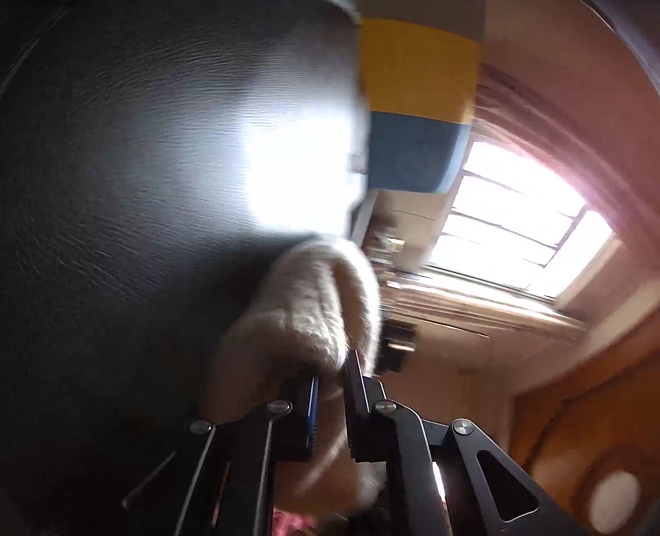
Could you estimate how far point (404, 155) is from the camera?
0.89 m.
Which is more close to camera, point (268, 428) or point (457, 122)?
Point (268, 428).
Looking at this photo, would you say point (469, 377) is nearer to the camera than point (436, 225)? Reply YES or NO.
NO.
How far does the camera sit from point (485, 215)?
1.34 m.
